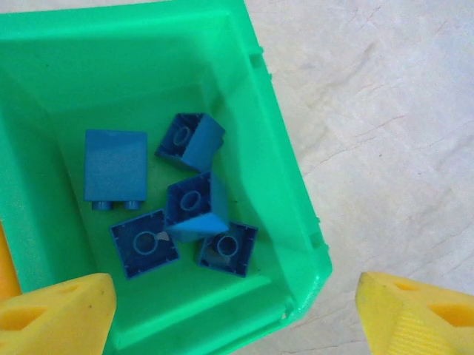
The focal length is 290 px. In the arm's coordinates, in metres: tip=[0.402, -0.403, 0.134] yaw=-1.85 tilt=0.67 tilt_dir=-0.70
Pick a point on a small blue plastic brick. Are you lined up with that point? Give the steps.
Small blue plastic brick: pixel (191, 142)
Spot straight below the gripper: (185, 254)
Error right in the image ≈ -0.003 m
Error up in the image ≈ 0.067 m
Image right, in the arm's axes = (cos(yaw), sin(yaw)) = (cos(-1.85), sin(-1.85)) = (-0.276, -0.961)
Image up, in the arm's axes = (-sin(yaw), cos(yaw)) = (0.961, -0.276)
Move = error right × image right + error up × image up = -0.003 × (-0.276, -0.961) + 0.067 × (0.961, -0.276) = (0.065, -0.016) m
Target = tip + move = (0.402, -0.403) + (0.065, -0.016) = (0.467, -0.419) m
Length of the move = √(0.065² + (-0.016)²) = 0.067 m
Lined up (within 0.02 m)? 0.067 ≥ 0.02, so no
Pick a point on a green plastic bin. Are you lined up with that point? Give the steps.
Green plastic bin: pixel (119, 66)
Spot straight below the gripper: (185, 254)
Error right in the image ≈ -0.043 m
Error up in the image ≈ 0.100 m
Image right, in the arm's axes = (cos(yaw), sin(yaw)) = (cos(-1.85), sin(-1.85)) = (-0.276, -0.961)
Image up, in the arm's axes = (-sin(yaw), cos(yaw)) = (0.961, -0.276)
Move = error right × image right + error up × image up = -0.043 × (-0.276, -0.961) + 0.100 × (0.961, -0.276) = (0.108, 0.014) m
Target = tip + move = (0.402, -0.403) + (0.108, 0.014) = (0.510, -0.389) m
Length of the move = √(0.108² + 0.014²) = 0.109 m
Lined up (within 0.02 m)? 0.109 ≥ 0.02, so no
